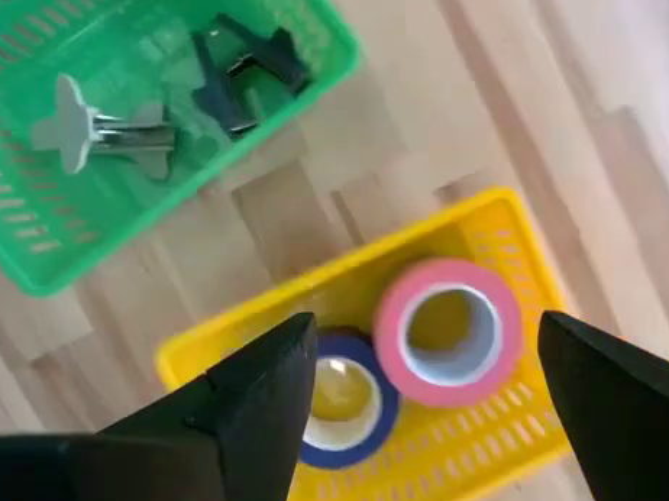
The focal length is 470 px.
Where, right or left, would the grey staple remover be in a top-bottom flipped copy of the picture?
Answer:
left
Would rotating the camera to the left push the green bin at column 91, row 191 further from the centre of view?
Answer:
no
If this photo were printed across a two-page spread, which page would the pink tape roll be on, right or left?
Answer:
right
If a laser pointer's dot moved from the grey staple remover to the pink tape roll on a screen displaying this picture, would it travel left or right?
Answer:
right
